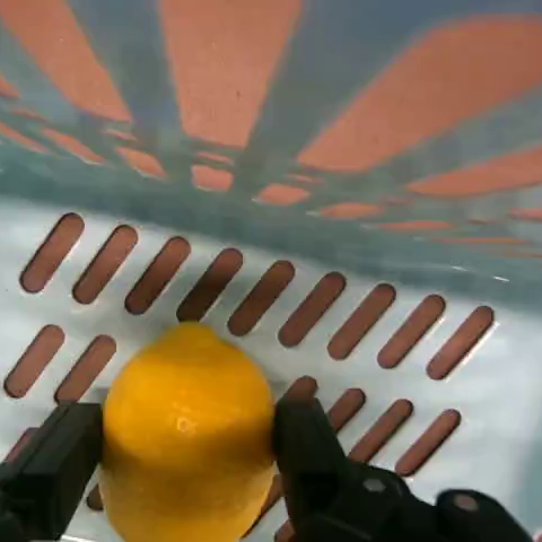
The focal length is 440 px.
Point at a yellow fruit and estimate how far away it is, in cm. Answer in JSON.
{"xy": [186, 465], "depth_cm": 12.1}
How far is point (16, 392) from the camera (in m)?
0.19
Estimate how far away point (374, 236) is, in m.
0.17
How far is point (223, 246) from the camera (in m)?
0.18
